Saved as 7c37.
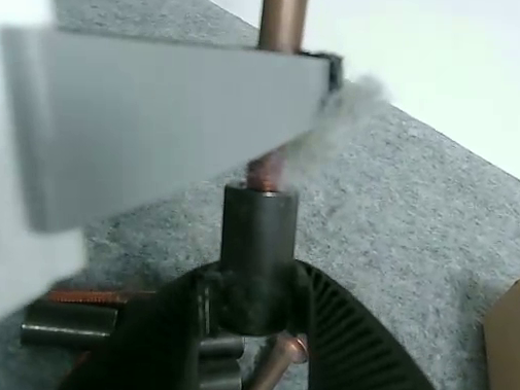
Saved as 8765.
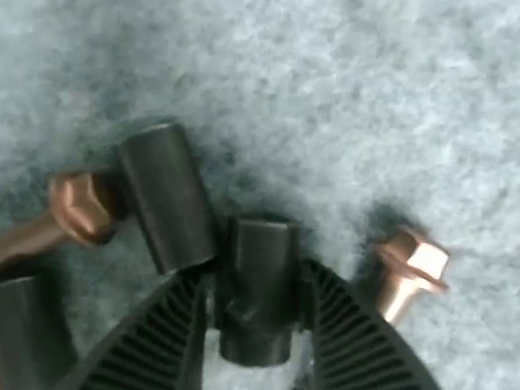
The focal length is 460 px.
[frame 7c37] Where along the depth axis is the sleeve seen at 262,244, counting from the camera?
4.7 inches
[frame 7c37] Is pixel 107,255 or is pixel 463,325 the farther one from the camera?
pixel 463,325
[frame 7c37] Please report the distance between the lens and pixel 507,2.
14.0 inches
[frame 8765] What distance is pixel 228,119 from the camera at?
4.6 inches
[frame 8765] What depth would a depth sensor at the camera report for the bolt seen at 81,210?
4.3 inches
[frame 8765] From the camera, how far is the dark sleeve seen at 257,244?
4.1 inches
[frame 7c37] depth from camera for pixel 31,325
7.1 inches
